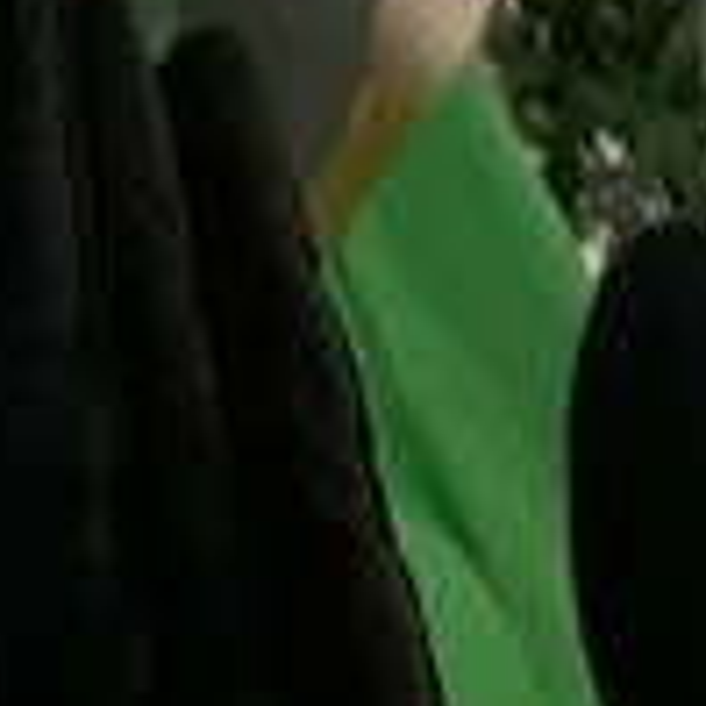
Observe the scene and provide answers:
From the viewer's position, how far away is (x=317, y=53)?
32.8 centimetres

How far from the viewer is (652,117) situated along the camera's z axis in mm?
2820

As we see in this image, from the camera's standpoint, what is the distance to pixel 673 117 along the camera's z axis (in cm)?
283.9

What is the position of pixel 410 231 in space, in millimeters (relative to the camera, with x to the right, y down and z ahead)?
(88, -113, 1441)

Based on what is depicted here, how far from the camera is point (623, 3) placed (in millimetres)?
2841

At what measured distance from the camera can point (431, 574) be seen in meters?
1.390

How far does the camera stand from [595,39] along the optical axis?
9.321 feet

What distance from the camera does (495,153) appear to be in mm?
1487

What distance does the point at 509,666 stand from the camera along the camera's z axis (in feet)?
4.522

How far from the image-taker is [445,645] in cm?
137.1
